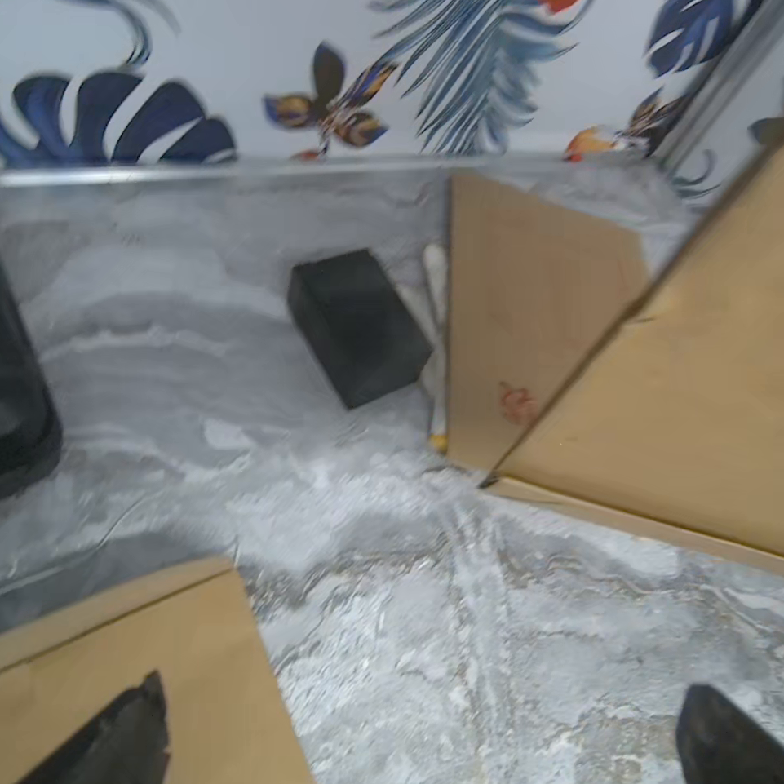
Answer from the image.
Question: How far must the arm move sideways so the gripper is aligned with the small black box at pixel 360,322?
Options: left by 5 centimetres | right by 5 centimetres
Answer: left by 5 centimetres

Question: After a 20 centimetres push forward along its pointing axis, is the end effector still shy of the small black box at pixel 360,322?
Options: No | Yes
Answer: Yes

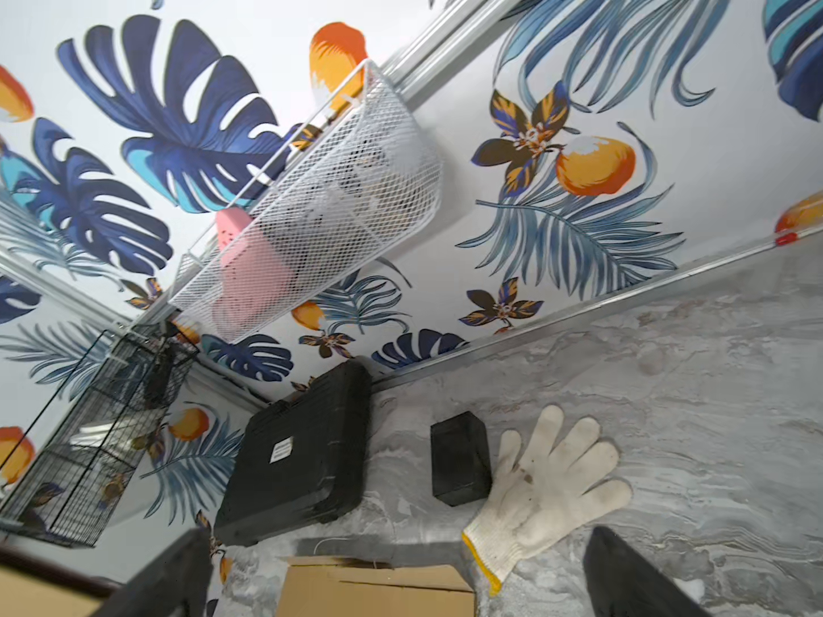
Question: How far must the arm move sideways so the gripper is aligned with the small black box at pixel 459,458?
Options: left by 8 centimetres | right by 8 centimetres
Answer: right by 8 centimetres

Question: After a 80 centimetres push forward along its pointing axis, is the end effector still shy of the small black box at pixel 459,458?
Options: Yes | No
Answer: No

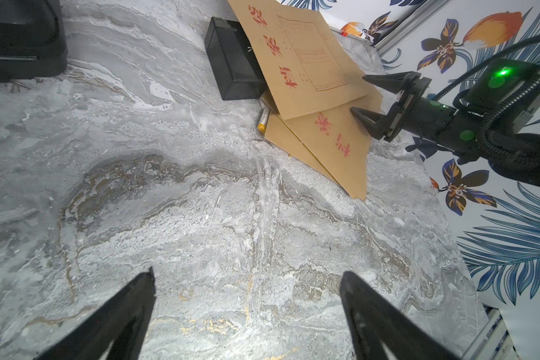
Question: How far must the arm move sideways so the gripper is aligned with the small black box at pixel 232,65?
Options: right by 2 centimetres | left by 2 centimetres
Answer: left by 2 centimetres

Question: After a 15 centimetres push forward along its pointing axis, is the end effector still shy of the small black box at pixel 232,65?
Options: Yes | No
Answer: Yes

